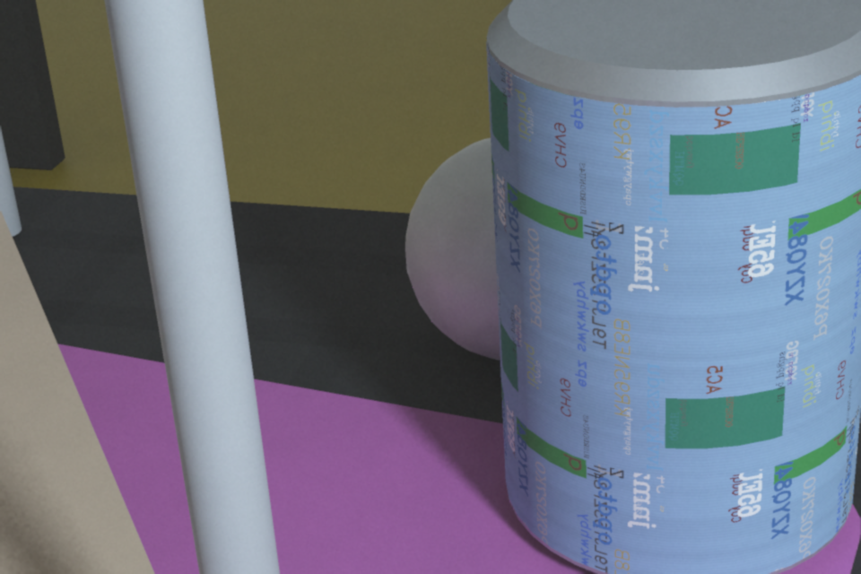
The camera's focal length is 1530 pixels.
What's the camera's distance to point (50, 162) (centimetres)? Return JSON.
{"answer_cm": 214.2}

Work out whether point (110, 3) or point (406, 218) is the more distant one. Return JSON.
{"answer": "point (406, 218)"}

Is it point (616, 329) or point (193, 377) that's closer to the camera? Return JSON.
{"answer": "point (193, 377)"}

